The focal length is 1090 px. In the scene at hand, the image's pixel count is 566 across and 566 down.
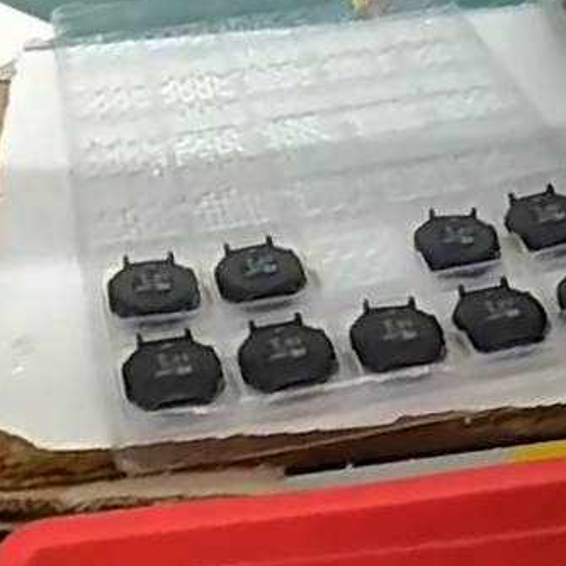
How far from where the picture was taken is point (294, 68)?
0.78 meters

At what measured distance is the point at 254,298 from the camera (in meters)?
0.59

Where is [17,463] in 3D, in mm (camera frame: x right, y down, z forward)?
(-126, 85, 526)

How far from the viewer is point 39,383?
1.840ft

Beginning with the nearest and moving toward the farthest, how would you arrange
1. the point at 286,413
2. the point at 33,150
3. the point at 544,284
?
1. the point at 286,413
2. the point at 544,284
3. the point at 33,150

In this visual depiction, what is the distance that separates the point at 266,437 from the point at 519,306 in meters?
0.15

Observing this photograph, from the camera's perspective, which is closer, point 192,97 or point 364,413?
point 364,413

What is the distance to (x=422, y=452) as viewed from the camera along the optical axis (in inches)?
21.46

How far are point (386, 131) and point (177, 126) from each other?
142 mm

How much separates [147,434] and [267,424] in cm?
5.8

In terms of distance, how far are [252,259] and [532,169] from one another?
197 mm

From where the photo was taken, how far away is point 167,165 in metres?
0.70

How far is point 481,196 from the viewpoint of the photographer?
2.153ft

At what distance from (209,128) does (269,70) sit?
80 millimetres

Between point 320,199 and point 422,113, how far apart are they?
0.337ft

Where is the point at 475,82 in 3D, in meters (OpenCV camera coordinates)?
(0.135, -0.141, 0.754)

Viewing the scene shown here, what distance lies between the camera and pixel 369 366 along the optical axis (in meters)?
0.55

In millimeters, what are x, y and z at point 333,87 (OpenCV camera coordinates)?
(36, -137, 756)

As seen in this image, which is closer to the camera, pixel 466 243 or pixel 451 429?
pixel 451 429

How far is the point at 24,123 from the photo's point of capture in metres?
0.74

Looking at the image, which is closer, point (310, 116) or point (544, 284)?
point (544, 284)

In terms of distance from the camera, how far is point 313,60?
2.583 ft

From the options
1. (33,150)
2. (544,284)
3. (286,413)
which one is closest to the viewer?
(286,413)
